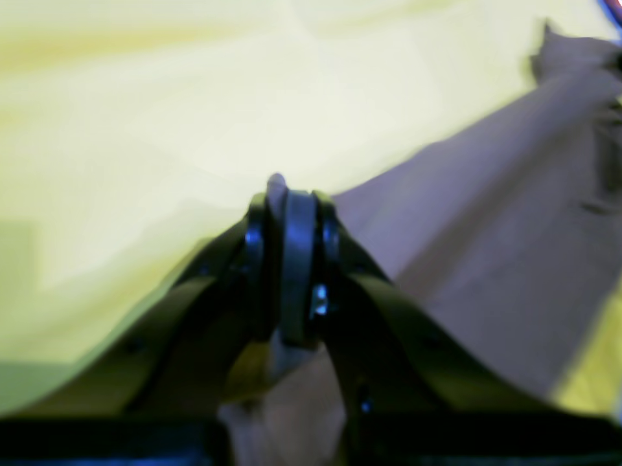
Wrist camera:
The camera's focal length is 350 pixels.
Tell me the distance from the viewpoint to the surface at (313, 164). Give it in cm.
19.8 cm
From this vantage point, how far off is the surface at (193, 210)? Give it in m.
0.158 m
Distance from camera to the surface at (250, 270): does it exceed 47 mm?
Yes
